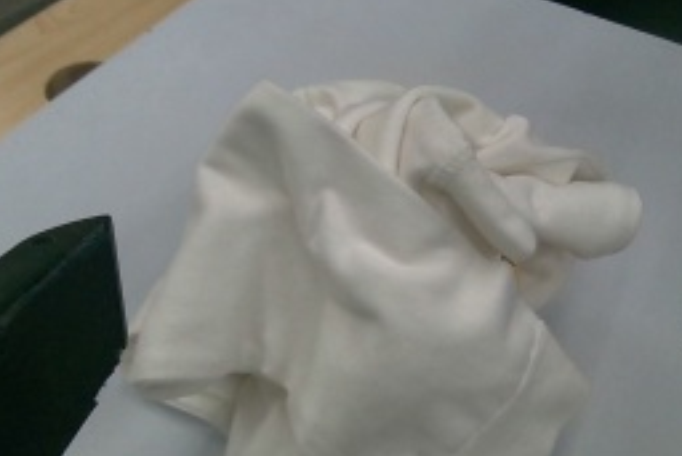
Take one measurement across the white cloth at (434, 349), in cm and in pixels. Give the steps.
Physical size ~ 14.7 cm
Edge pixels: (171, 266), (582, 397)
Apparent size = sqrt((582 - 171)**2 + (397 - 266)**2) = 431 px
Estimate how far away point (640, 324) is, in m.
0.277
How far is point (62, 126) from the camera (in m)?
0.335
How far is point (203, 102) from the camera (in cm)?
35.3
